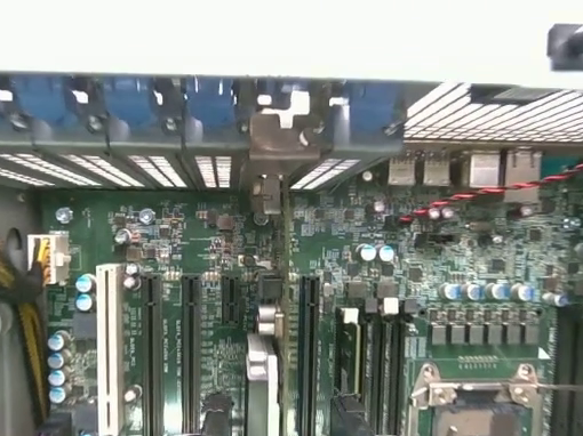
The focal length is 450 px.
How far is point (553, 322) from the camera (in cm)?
24.7
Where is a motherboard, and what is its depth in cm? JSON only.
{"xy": [424, 316], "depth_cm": 24.2}
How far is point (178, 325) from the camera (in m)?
0.235
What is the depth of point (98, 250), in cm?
23.0
